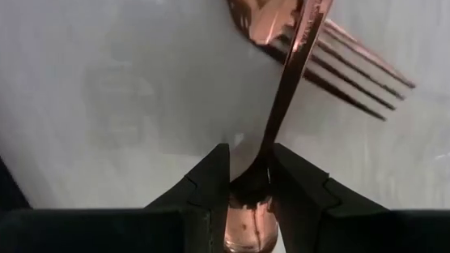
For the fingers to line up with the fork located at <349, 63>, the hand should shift 3.5 centimetres to the right.
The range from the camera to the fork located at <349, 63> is 9.8 centimetres.
